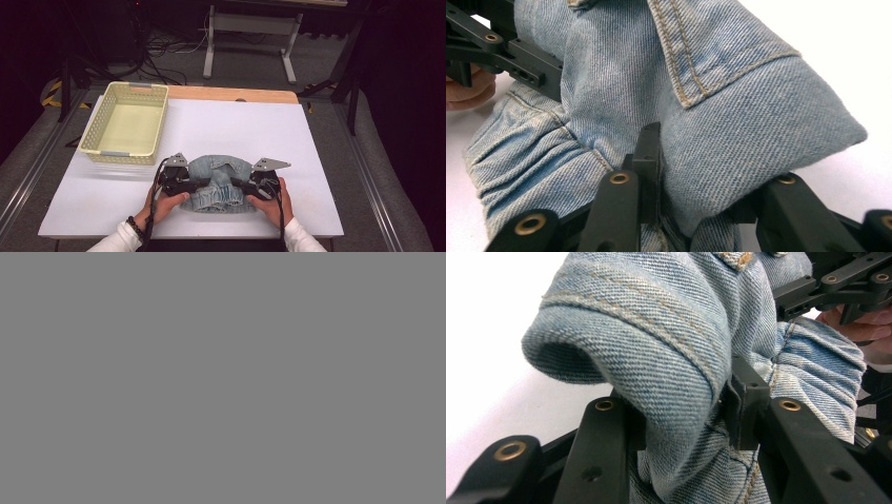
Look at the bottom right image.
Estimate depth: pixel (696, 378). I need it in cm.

6.8 cm

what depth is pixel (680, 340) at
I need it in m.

0.065 m

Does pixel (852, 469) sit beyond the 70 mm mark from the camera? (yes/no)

no

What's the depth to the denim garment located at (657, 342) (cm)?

6.3 cm

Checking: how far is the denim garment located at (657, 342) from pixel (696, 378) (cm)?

1.6 cm

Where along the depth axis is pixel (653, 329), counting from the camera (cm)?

6.2 cm

